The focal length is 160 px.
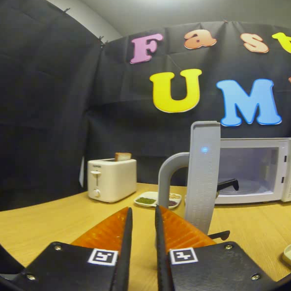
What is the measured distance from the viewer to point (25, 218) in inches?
11.63

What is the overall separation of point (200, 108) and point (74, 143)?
75.4cm

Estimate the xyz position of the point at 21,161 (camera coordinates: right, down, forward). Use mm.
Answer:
(-600, 87, 607)

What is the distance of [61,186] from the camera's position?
80.5cm

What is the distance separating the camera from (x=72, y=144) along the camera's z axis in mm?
890

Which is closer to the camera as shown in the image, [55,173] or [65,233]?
[65,233]

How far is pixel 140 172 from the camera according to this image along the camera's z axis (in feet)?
2.94

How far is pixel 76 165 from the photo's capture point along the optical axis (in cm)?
91.2

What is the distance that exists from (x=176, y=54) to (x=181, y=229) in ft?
3.54

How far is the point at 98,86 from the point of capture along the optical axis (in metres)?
1.01

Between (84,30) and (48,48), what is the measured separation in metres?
0.44

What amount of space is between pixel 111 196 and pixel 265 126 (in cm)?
79.4

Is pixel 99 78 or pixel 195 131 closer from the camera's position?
pixel 195 131

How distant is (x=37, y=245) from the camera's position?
196 millimetres

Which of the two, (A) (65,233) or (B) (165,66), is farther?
(B) (165,66)

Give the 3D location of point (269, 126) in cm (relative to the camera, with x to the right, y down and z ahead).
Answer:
(62.5, -10.6, 63.4)

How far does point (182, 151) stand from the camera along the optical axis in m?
0.82
